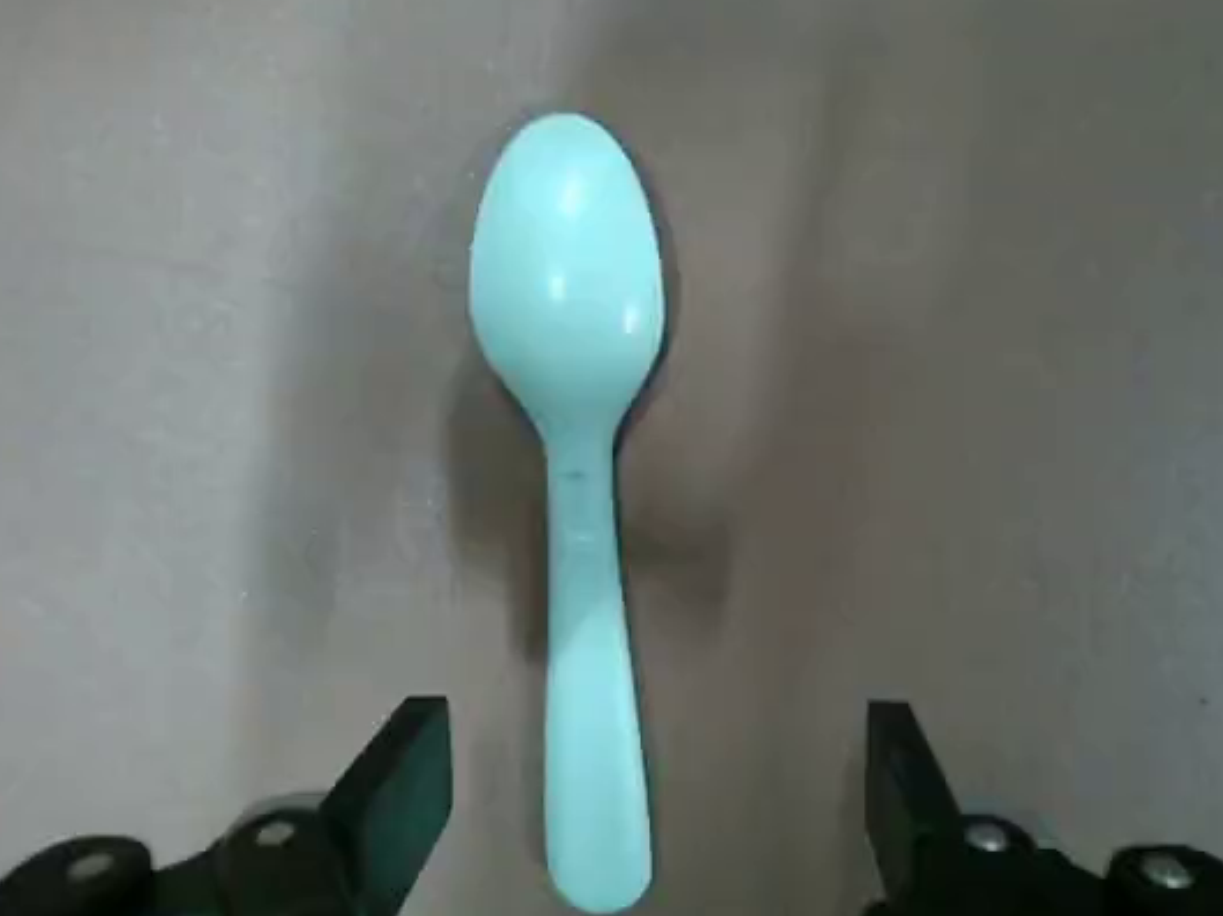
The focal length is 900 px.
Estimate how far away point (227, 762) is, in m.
0.186
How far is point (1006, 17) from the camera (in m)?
0.147
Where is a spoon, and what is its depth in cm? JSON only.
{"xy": [572, 311], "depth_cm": 15.0}
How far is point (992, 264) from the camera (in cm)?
15.8
